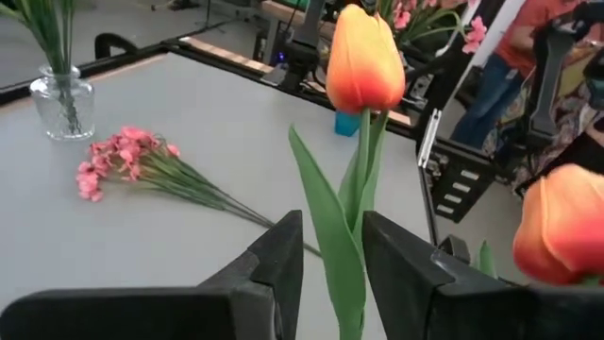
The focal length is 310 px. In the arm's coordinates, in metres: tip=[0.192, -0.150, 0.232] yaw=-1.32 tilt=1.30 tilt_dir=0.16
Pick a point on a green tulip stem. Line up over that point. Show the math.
Green tulip stem: pixel (363, 179)
Where the gripper would land: (324, 242)
Error right in the image ≈ 0.011 m
Error up in the image ≈ 0.020 m
Image right, in the arm's axes = (cos(yaw), sin(yaw)) = (cos(-1.32), sin(-1.32)) = (0.248, -0.969)
Image up, in the arm's axes = (-sin(yaw), cos(yaw)) = (0.969, 0.248)
Move = error right × image right + error up × image up = 0.011 × (0.248, -0.969) + 0.020 × (0.969, 0.248) = (0.022, -0.006) m
New position = tip + move = (0.192, -0.150) + (0.022, -0.006) = (0.214, -0.156) m
Length of the move = √(0.022² + (-0.006)²) = 0.023 m
Lined up before the move (within 0.02 m)? 0.023 ≥ 0.02, so no
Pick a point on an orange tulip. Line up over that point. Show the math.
Orange tulip: pixel (364, 58)
Where the gripper would land: (324, 242)
Error right in the image ≈ -0.002 m
Error up in the image ≈ 0.046 m
Image right, in the arm's axes = (cos(yaw), sin(yaw)) = (cos(-1.32), sin(-1.32)) = (0.248, -0.969)
Image up, in the arm's axes = (-sin(yaw), cos(yaw)) = (0.969, 0.248)
Move = error right × image right + error up × image up = -0.002 × (0.248, -0.969) + 0.046 × (0.969, 0.248) = (0.044, 0.013) m
New position = tip + move = (0.192, -0.150) + (0.044, 0.013) = (0.236, -0.137) m
Length of the move = √(0.044² + 0.013²) = 0.046 m
Lined up before the move (within 0.02 m)? 0.046 ≥ 0.02, so no
